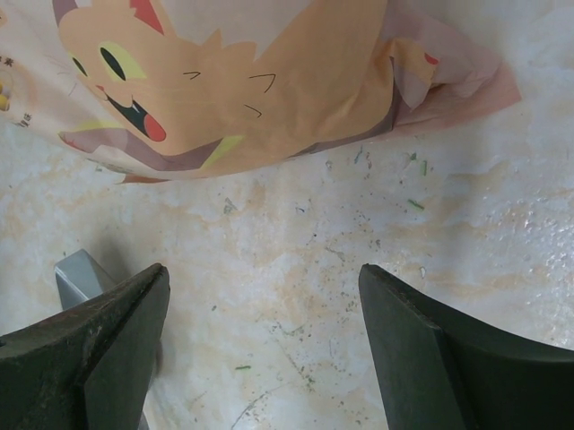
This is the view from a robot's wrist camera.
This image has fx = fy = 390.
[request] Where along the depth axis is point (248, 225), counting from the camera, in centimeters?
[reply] Approx. 27.7 centimeters.
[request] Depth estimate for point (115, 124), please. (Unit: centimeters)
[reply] Approx. 17.7 centimeters.
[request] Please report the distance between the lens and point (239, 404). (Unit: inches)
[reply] Approx. 11.9 inches.
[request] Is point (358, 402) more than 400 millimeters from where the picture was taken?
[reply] No.
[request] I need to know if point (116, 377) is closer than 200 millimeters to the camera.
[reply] Yes.
